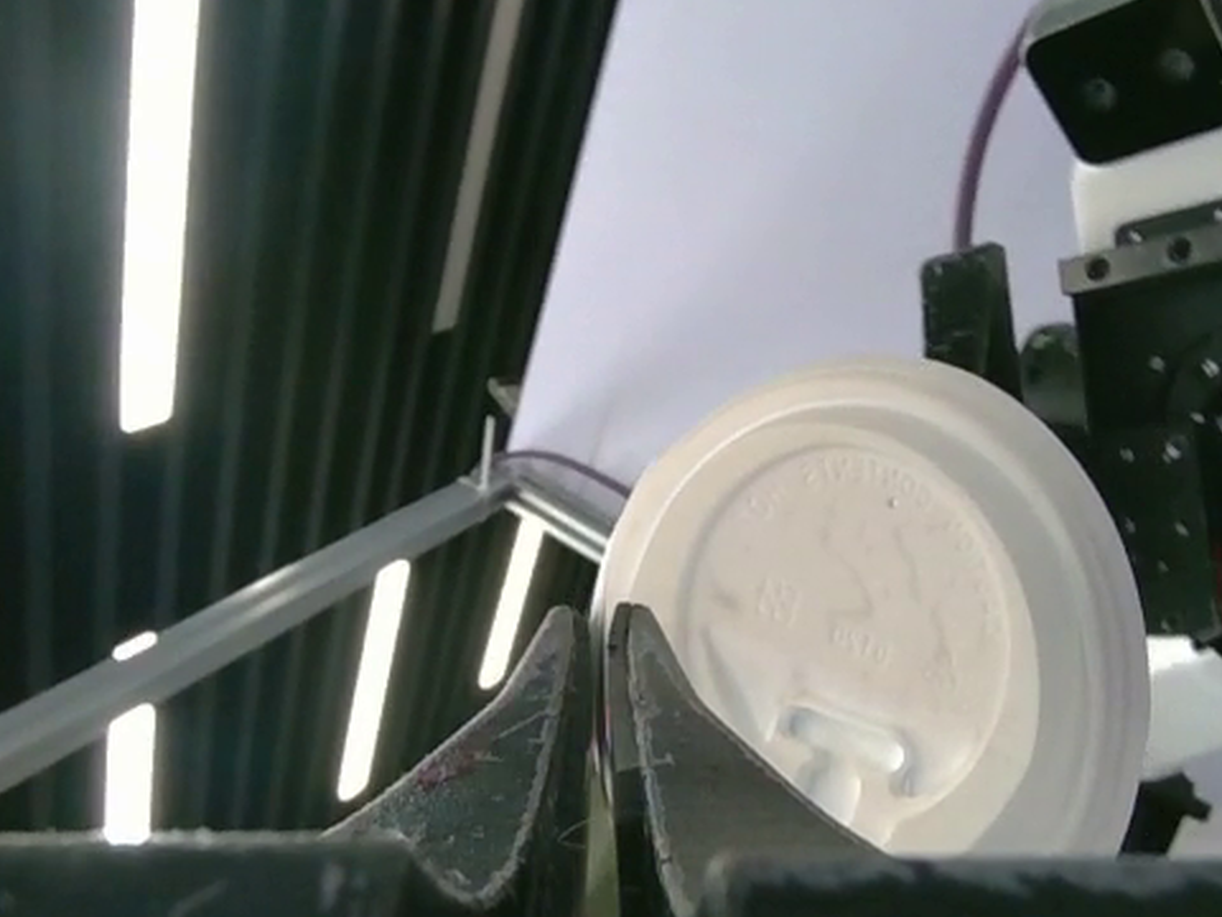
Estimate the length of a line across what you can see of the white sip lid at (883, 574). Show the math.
Actual size ≈ 8.3 cm
Edges: (705, 421), (1134, 790)
Size in pixels = √((1134 − 705)² + (790 − 421)²) = 566 px
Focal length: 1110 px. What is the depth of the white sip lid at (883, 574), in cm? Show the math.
Distance = focal length × actual size ÷ size in pixels = 1110 × 8.3 ÷ 566 = 16.3 cm
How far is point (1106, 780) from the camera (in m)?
0.160
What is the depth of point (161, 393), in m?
2.011
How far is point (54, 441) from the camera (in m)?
1.842
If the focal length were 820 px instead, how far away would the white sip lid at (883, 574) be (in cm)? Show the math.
Distance = focal length × actual size ÷ size in pixels = 820 × 8.3 ÷ 566 = 12.0 cm
